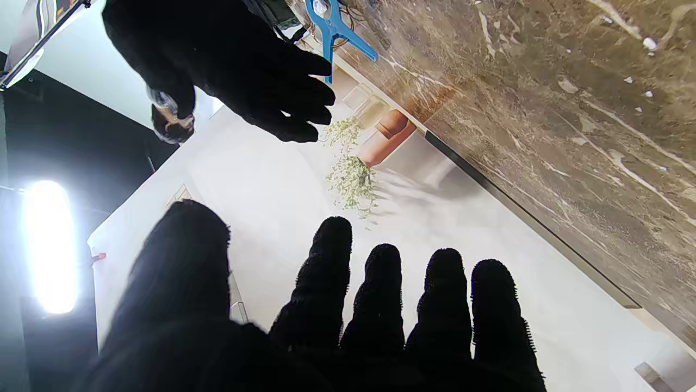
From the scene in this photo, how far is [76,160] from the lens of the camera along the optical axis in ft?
9.094

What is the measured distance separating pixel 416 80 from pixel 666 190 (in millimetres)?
302

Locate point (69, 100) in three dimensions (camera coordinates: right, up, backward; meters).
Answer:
(-2.750, 0.973, -2.841)

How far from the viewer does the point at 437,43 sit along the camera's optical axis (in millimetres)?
296

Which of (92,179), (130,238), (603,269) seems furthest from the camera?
(92,179)

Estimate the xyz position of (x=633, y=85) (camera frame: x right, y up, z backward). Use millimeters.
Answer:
(155, 63, -161)

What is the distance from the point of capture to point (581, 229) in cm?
35.6

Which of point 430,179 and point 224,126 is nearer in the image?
point 430,179

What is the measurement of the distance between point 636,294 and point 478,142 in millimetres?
274

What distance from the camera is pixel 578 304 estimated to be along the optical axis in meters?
0.480

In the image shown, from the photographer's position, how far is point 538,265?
52.5 centimetres

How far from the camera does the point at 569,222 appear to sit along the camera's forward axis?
372 millimetres

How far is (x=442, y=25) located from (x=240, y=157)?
905 millimetres

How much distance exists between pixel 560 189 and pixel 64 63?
3.856m

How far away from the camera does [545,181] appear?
1.100 feet

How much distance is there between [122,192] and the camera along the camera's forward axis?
9.730ft

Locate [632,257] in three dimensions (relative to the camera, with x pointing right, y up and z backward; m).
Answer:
(0.292, -0.059, -0.305)

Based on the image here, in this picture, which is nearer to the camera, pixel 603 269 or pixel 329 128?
pixel 603 269

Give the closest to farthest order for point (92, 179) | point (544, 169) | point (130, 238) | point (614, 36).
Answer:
point (614, 36), point (544, 169), point (130, 238), point (92, 179)

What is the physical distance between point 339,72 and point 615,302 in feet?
2.815

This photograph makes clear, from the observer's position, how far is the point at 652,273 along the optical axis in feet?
0.961

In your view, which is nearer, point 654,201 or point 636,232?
point 654,201

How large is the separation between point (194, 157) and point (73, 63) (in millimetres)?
2642
